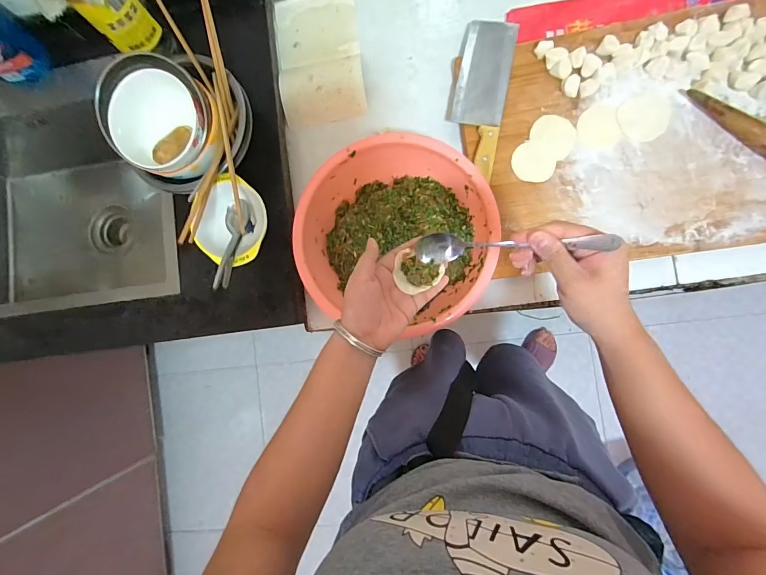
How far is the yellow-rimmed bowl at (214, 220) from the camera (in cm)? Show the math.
Edges: (245, 181), (216, 264)
Physical size ≈ 13.6 cm
Apparent size = √((245 − 216)² + (264 − 181)²) = 88 px
Focal length ≈ 370 px
Depth = focal length × physical size / apparent size = 370 × 13.6 / 88 = 57.2 cm
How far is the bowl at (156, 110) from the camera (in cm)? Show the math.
Edges: (156, 53), (156, 175)
Physical size ≈ 17.5 cm
Apparent size = 175 − 53 = 122 px
Depth = focal length × physical size / apparent size = 370 × 17.5 / 122 = 53.1 cm
